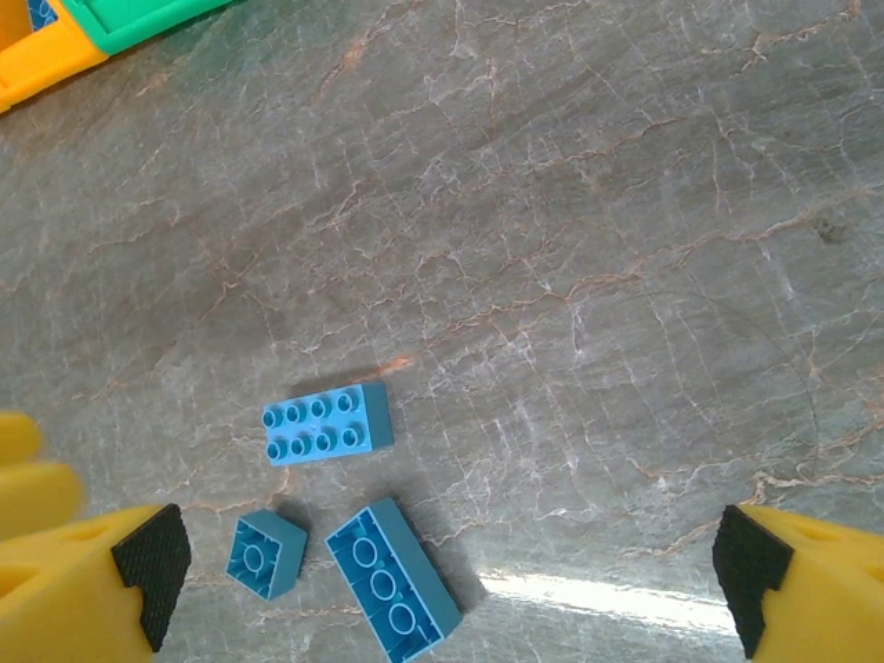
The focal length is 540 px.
The small square blue brick seen at (268, 544) within 0.1 meters of the fingers' ends?
no
In the end effector's frame, what's the up/down move from the current aim to the light blue lego seen at (409, 608)? Report lengths in metres. No need to be exact.
0.14 meters down
Does the TCP fall short of the light blue lego seen at (409, 608) after 0.057 meters along its heading?
yes
Right or left: which way to slide the gripper toward the light blue lego seen at (409, 608)?
left
